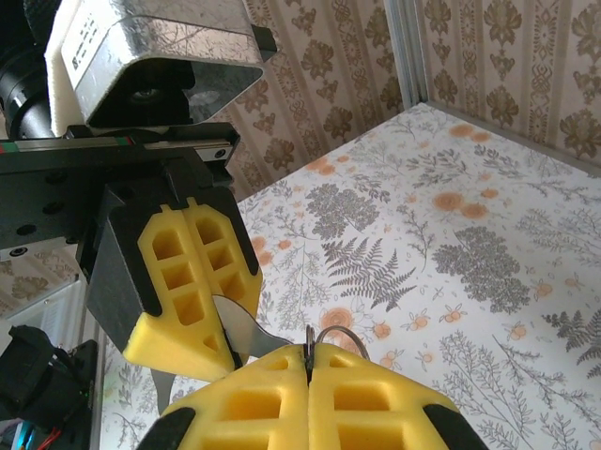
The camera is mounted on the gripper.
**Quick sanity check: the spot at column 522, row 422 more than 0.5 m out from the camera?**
No

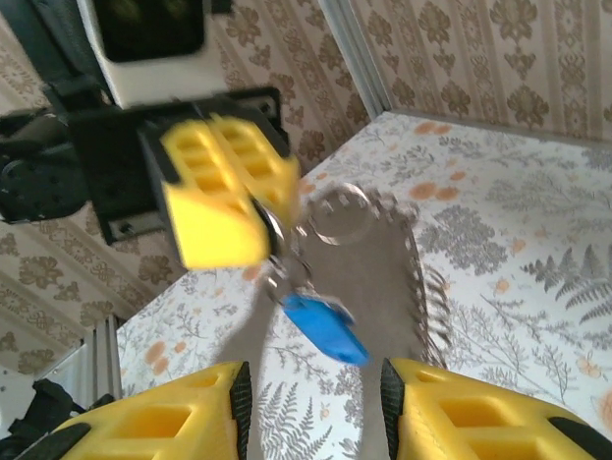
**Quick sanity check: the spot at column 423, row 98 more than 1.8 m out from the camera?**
No

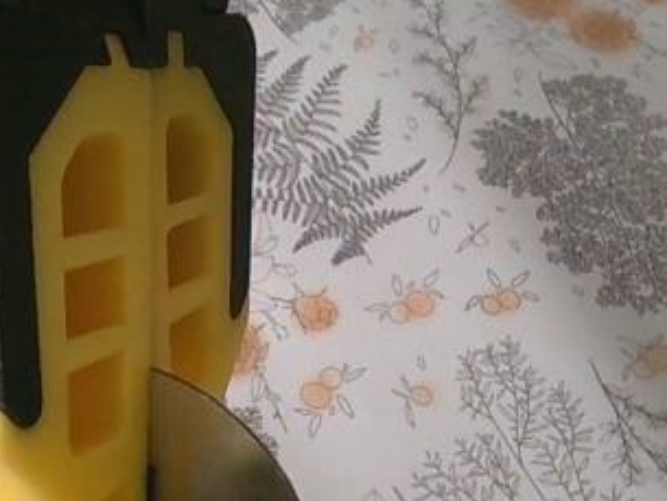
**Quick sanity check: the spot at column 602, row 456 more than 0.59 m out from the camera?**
No

